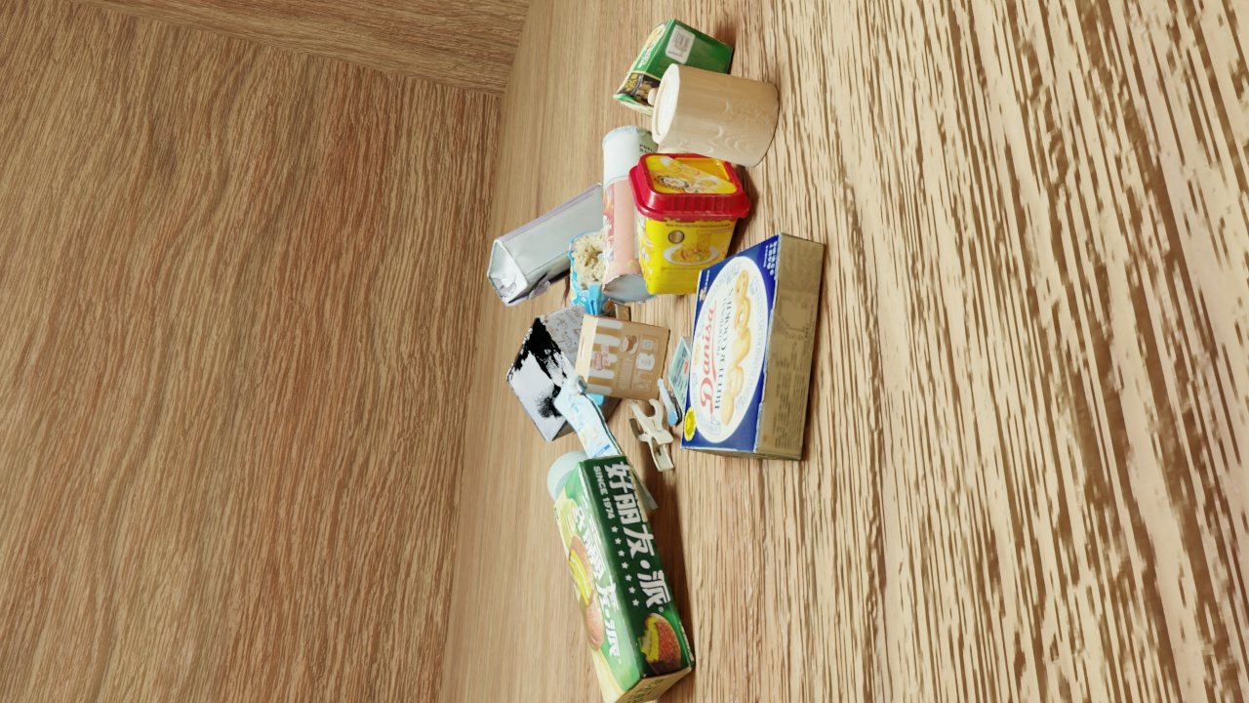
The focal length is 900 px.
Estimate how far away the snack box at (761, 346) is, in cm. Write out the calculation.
Edge pixels: (772, 235), (748, 456)
Actual span parallel to the image plane ≈ 19.8 cm
Span in pixels = √((772 - 748)² + (456 - 235)²) = 222 px
Depth = focal length × actual span / span in pixels = 900 × 19.8 / 222 = 80.3 cm
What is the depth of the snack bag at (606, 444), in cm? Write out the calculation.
Edge pixels: (565, 379), (647, 514)
Actual span parallel to the image plane ≈ 18.7 cm
Span in pixels = √((647 - 565)² + (514 - 379)²) = 158 px
Depth = focal length × actual span / span in pixels = 900 × 18.7 / 158 = 106.5 cm
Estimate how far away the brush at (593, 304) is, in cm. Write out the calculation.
Edge pixels: (583, 233), (596, 405)
Actual span parallel to the image plane ≈ 23.1 cm
Span in pixels = √((596 - 583)² + (405 - 233)²) = 172 px
Depth = focal length × actual span / span in pixels = 900 × 23.1 / 172 = 120.9 cm
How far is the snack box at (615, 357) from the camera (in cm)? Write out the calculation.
Edge pixels: (577, 351), (664, 366)
Actual span parallel to the image plane ≈ 11.0 cm
Span in pixels = √((664 - 577)² + (366 - 351)²) = 88 px
Depth = focal length × actual span / span in pixels = 900 × 11.0 / 88 = 112.5 cm
